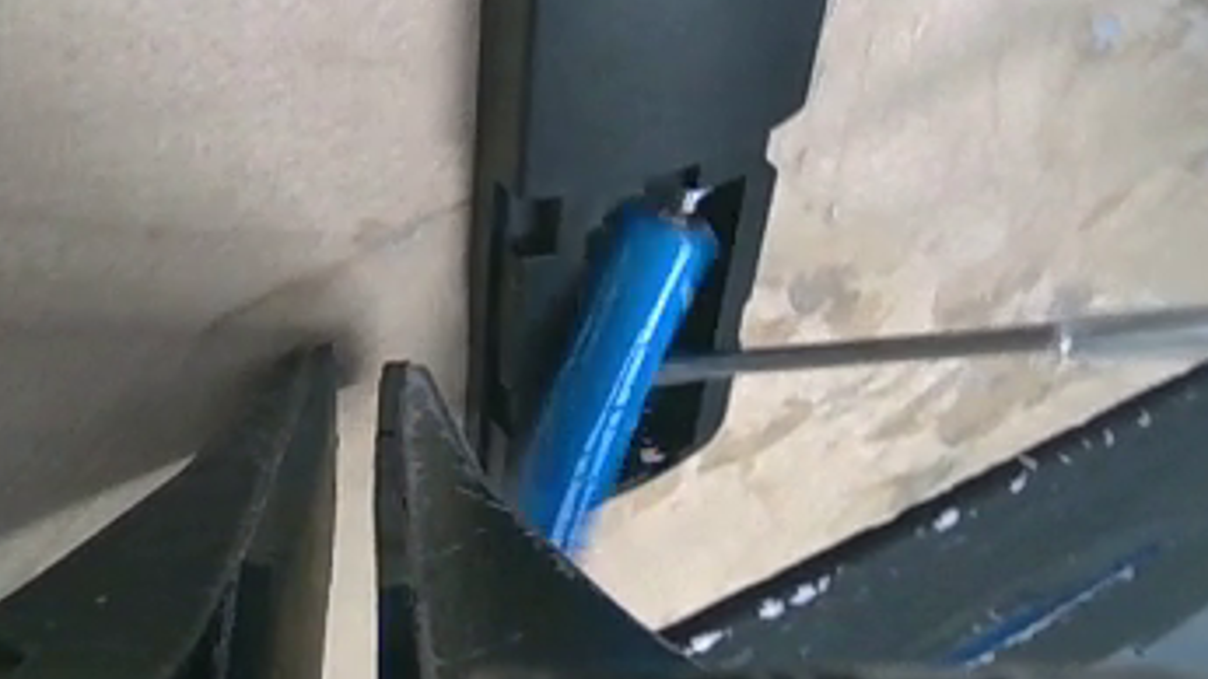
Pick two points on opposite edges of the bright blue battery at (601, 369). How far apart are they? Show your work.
Actual size ~ 1.0 cm
Edges: (564, 353), (651, 391)
Size in pixels = sqrt((651 - 564)**2 + (391 - 353)**2) = 95 px
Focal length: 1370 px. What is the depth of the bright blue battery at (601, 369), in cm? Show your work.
Distance = focal length * actual size / size in pixels = 1370 * 1.0 / 95 = 14.4 cm
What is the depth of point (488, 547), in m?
0.095
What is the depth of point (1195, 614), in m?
0.427
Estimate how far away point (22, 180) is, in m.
0.117
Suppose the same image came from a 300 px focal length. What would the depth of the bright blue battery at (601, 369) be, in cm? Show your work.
Distance = focal length * actual size / size in pixels = 300 * 1.0 / 95 = 3.2 cm
